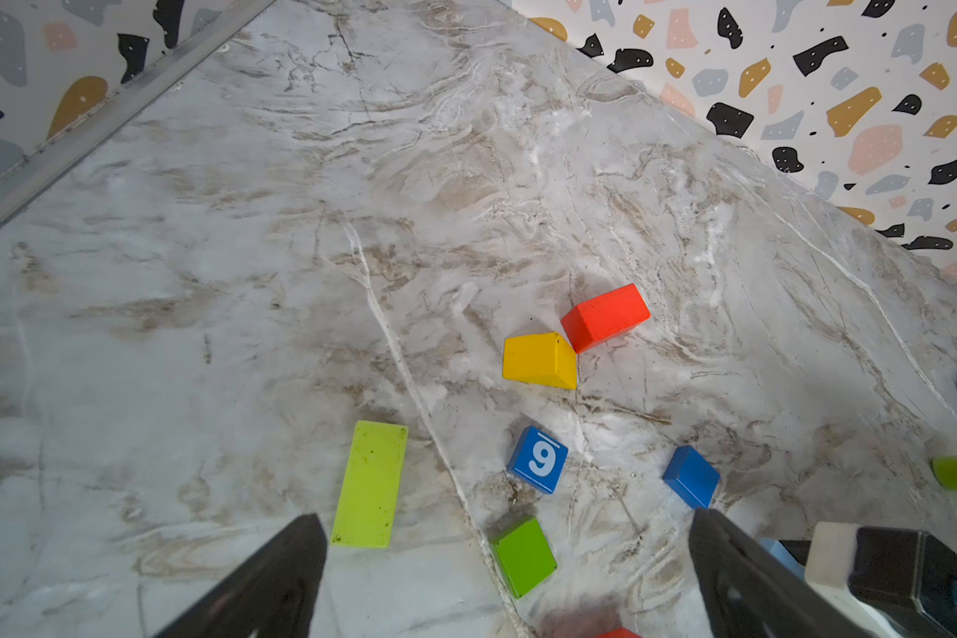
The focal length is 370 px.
In image pixel coordinates, with x growing rightward, does the lime-green brick near <361, 522> have a smaller x value than the green cube near <522, 547>?
Yes
Reading the scene left to right like a line of text, which comes first, the green cube near <522, 547> or the lime-green brick near <361, 522>?
The lime-green brick
